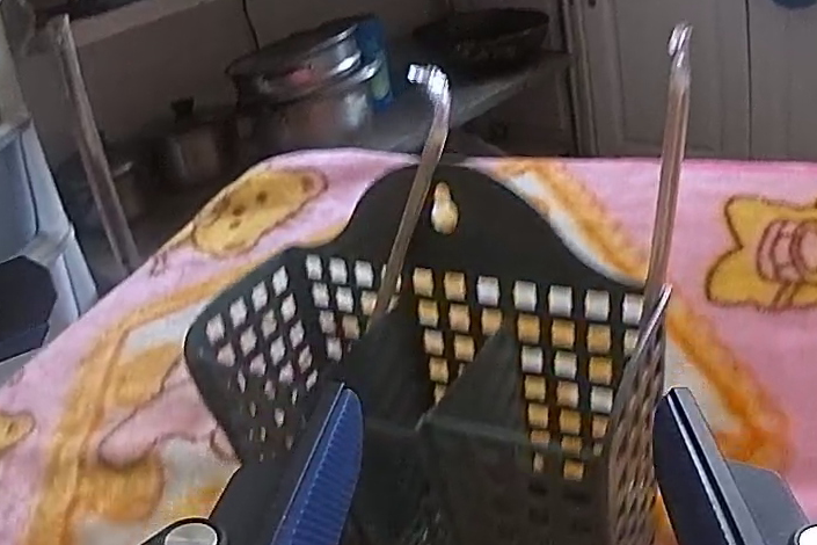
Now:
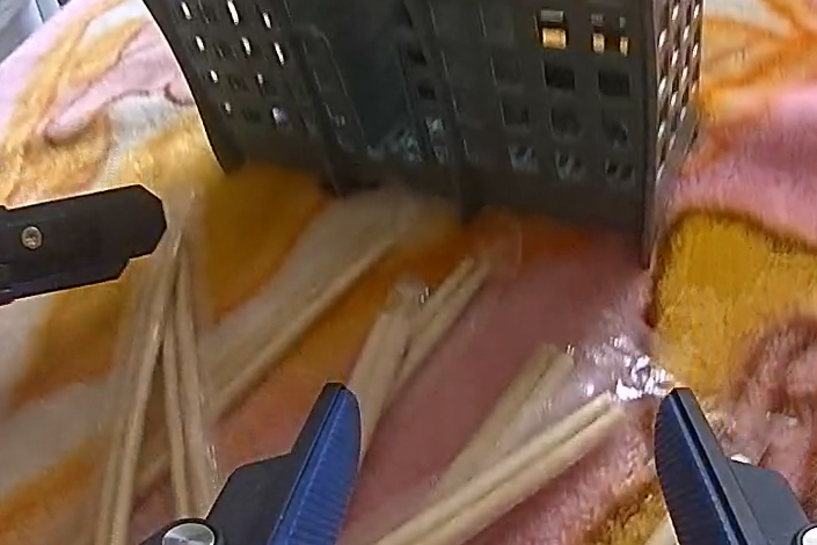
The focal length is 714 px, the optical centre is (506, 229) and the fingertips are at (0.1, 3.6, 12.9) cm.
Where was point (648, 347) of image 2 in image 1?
out of view
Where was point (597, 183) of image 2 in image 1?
out of view
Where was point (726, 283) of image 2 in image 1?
out of view
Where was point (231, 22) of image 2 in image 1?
[278, 427]
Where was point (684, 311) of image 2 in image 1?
out of view
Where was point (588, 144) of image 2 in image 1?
out of view
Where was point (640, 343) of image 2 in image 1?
out of view
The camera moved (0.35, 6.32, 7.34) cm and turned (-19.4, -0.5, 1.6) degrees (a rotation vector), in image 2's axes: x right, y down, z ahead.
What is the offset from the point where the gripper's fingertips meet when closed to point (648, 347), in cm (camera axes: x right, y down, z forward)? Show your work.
Same point in image 1: out of view, so can't triangulate
Estimated depth ≈ 18.1 cm
Right of the camera = (x - centre x) * depth / focal length = (648 - 506) * 18.1 / 714 = 3.6 cm
Down from the camera = (y - centre y) * depth / focal length = (347 - 229) * 18.1 / 714 = 3.0 cm
From the fingertips = (right, down, depth) - fingertips = (3.6, 3.0, 18.1) - (0.1, 3.6, 12.9) = (3.5, -0.6, 5.2) cm
Between the fingers? no
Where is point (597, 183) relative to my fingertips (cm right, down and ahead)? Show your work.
Same point in image 1: out of view, so can't triangulate
Estimated depth ≈ 19.5 cm
Right of the camera = (x - centre x) * depth / focal length = (597 - 506) * 19.5 / 714 = 2.5 cm
Down from the camera = (y - centre y) * depth / focal length = (183 - 229) * 19.5 / 714 = -1.3 cm
From the fingertips = (right, down, depth) - fingertips = (2.5, -1.3, 19.5) - (0.1, 3.6, 12.9) = (2.4, -4.9, 6.6) cm
Between the fingers? no
